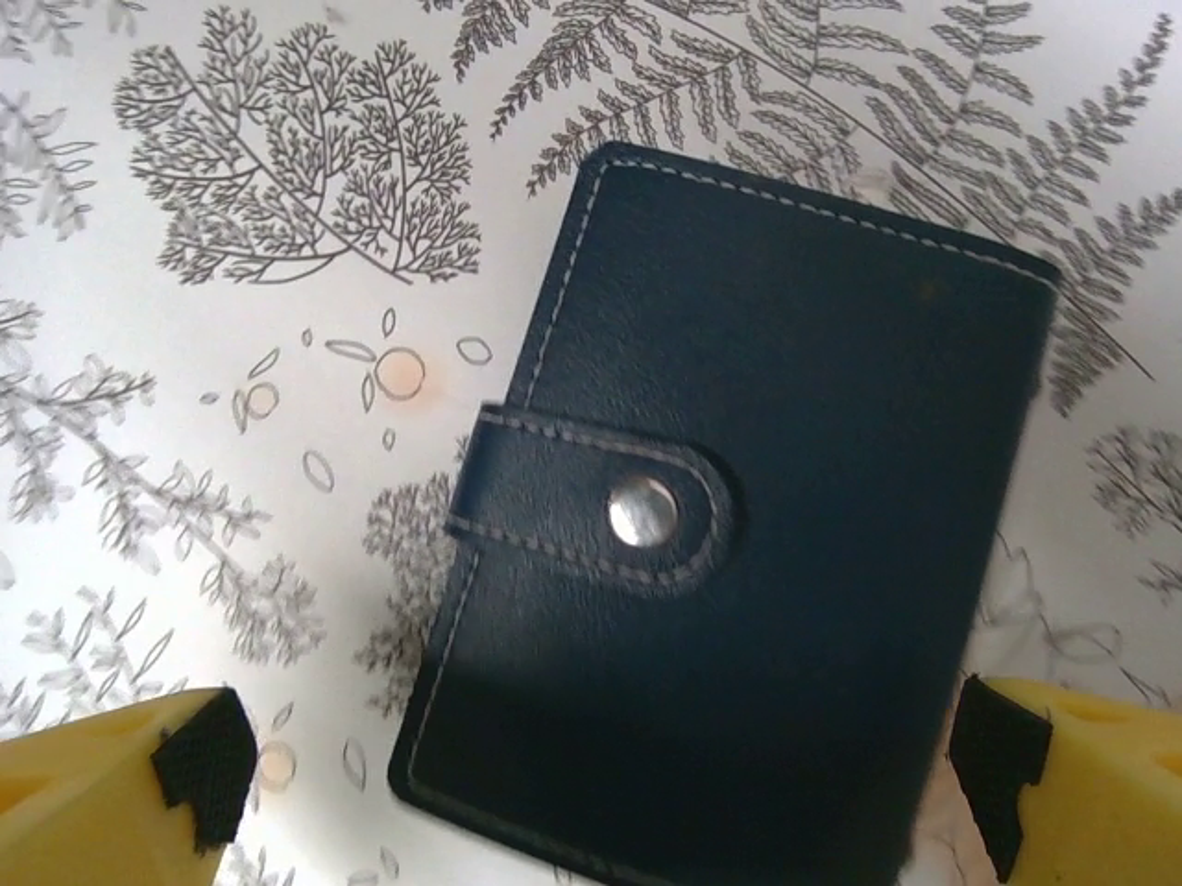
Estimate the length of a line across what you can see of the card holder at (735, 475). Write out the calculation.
Actual span ≈ 7.7 cm
Opposite edges: (464, 468), (972, 610)
Span in pixels = √((972 − 464)² + (610 − 468)²) = 527 px
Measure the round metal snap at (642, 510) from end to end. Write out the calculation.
Actual span ≈ 1.0 cm
Opposite edges: (642, 477), (642, 547)
Span in pixels = 547 − 477 = 70 px
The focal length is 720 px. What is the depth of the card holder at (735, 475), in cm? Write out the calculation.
Depth = focal length × actual span / span in pixels = 720 × 7.7 / 527 = 10.5 cm
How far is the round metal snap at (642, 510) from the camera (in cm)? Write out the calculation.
Depth = focal length × actual span / span in pixels = 720 × 1.0 / 70 = 10.3 cm
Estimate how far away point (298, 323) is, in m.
0.129
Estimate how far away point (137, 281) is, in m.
0.131
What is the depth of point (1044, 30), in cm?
12.5
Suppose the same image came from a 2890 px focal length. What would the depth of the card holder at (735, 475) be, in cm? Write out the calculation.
Depth = focal length × actual span / span in pixels = 2890 × 7.7 / 527 = 42.2 cm
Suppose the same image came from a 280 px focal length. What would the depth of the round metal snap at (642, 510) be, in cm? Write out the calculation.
Depth = focal length × actual span / span in pixels = 280 × 1.0 / 70 = 4.0 cm
